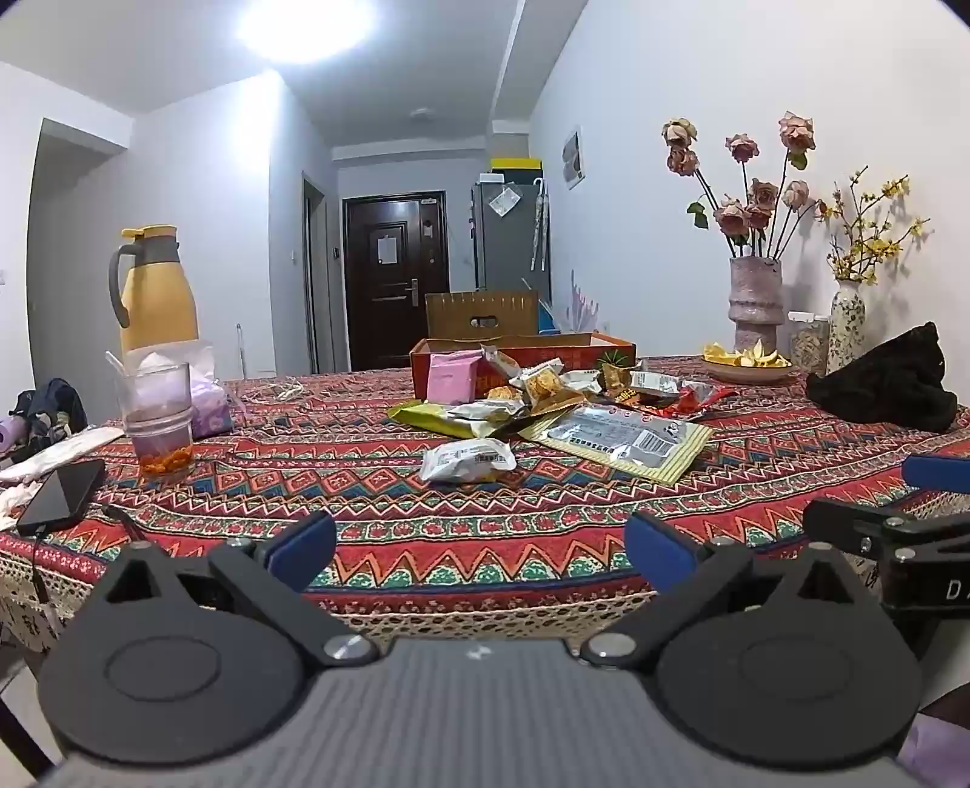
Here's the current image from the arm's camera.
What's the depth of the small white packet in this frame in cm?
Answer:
34.0
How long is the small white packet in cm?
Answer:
7.2
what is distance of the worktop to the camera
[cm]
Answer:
24.6
